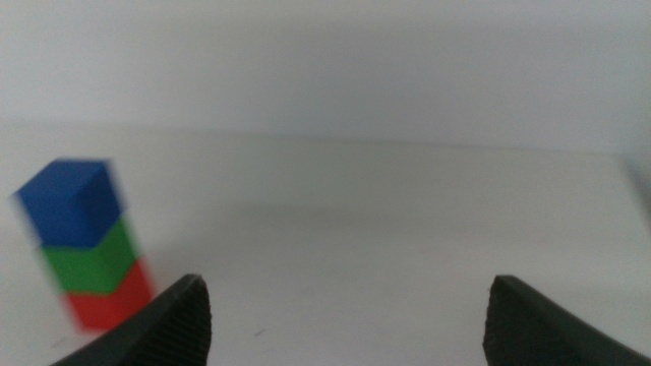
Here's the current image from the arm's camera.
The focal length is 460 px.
* **foreground pick, the spot at (404, 65) vs the spot at (398, 248):** spot at (398, 248)
* **the spot at (484, 289) camera range (millimeters):** 434
* **spatial distance the spot at (404, 65) to the spot at (398, 248) (millimeters):** 252
* **depth reading for the spot at (201, 29) (millimeters):** 638
* **additional distance the spot at (109, 81) beyond the spot at (513, 165) (millimeters):** 114
* **sensor-to-spot at (291, 180) distance (millimeters):** 610
